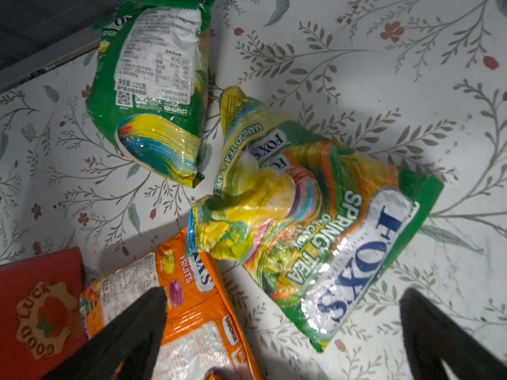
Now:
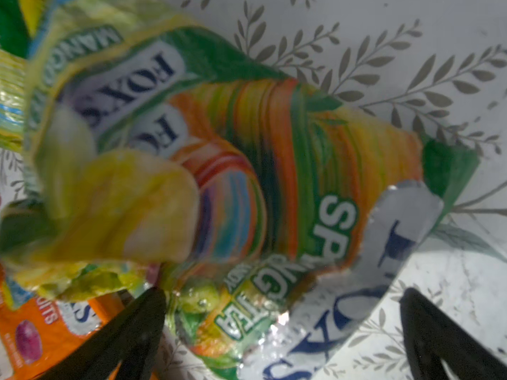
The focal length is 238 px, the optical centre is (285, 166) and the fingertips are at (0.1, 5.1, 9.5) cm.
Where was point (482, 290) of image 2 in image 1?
[461, 272]
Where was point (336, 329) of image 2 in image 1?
[358, 269]
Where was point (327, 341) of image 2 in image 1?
[353, 278]
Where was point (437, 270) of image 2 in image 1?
[428, 257]
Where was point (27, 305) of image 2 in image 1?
[177, 270]
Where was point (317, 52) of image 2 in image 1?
[342, 126]
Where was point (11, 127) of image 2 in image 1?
[181, 169]
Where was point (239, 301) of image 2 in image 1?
[303, 256]
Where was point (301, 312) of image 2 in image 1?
[338, 257]
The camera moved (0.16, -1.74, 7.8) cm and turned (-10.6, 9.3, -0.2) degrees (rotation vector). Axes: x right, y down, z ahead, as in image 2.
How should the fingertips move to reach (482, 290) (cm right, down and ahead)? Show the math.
Match in image 1: (461, 272)
Lens distortion: small
With the camera's turn undone = (461, 272) rotated by (10.6, -9.3, 0.2) degrees = (399, 216)
Parallax in x = 399 − 482 = -83 px
Pixels from centre = 399 − 285 = 114 px
Depth = (focal length × move right − pixels from centre × move ahead) / parallax = (238 × 0.16 − 114 × 7.8) / (-83) = (38.08 − 889.2) / (-83) = -851.12 / (-83) = 10.3 cm
Right of the camera ≈ 8.6 cm
Down from the camera ≈ 5.0 cm
From the fingertips = (right, down, depth) − fingertips = (8.6, 5.0, 10.3) − (0.1, 5.1, 9.5) = (8.5, -0.1, 0.8) cm
If I closed now, would that point be between the fingertips? no
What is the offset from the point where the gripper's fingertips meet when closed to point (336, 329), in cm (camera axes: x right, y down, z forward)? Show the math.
Match in image 1: (358, 269)
Lens distortion: small
With the camera's turn undone = (358, 269) rotated by (10.6, -9.3, 0.2) degrees = (314, 218)
Parallax in y = 218 − 329 = -111 px
Pixels from centre = 218 − 166 = 52 px
Depth = (focal length × move down − pixels from centre × move ahead) / parallax = (238 × (-1.74) − 52 × 7.8) / (-111) = (-414.12 − 405.6) / (-111) = -819.72 / (-111) = 7.4 cm
Right of the camera ≈ 1.6 cm
Down from the camera ≈ 4.7 cm
From the fingertips = (right, down, depth) − fingertips = (1.6, 4.7, 7.4) − (0.1, 5.1, 9.5) = (1.5, -0.4, -2.1) cm
If I closed now, would that point be between the fingertips? maybe
